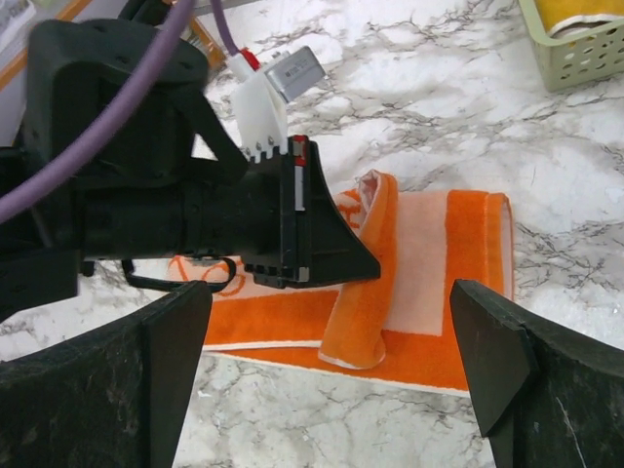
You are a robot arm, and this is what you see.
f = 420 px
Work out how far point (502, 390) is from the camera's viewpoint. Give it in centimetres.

about 10.0 cm

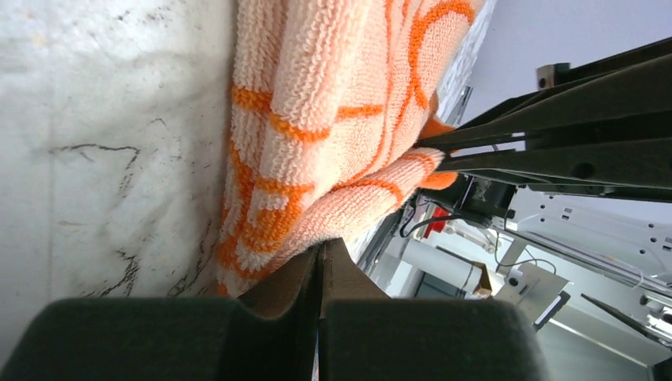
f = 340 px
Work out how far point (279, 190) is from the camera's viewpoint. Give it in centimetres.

about 9.0 cm

